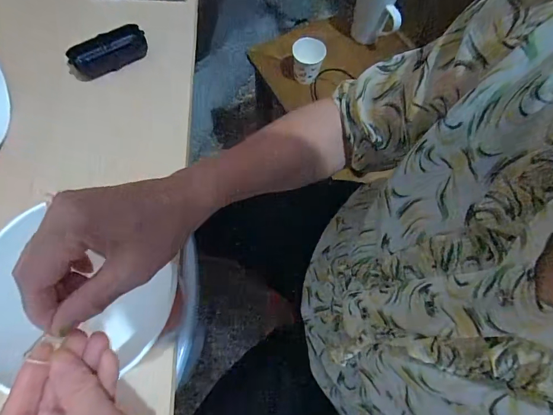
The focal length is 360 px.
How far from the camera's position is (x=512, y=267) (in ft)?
0.738

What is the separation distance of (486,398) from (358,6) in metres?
0.799

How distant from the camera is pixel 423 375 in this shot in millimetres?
250

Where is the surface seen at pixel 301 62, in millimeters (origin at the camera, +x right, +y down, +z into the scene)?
(54, -302, 745)

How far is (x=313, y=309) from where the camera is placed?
45.3 centimetres

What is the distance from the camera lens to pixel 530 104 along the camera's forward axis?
0.737 ft

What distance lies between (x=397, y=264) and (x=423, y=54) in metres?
0.184

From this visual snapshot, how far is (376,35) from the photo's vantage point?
84.4cm

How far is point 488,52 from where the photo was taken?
25.6cm

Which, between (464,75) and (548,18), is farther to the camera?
(464,75)

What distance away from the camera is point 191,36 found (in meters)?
1.129

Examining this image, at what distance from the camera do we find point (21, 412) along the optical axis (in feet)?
0.701

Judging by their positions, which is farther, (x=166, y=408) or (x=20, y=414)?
(x=166, y=408)

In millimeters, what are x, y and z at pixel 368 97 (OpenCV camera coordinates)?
(89, -106, 344)

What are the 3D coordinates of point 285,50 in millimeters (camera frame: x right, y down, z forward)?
(21, -364, 833)

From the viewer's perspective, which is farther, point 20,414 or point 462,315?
point 462,315

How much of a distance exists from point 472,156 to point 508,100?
0.043 metres

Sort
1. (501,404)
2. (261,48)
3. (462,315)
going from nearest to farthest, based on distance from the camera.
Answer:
1. (501,404)
2. (462,315)
3. (261,48)

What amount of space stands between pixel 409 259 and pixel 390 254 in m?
0.023

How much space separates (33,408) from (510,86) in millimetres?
364

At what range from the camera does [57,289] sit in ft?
0.746

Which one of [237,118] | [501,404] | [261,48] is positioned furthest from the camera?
[237,118]

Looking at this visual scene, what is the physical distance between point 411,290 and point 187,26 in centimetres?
108.0
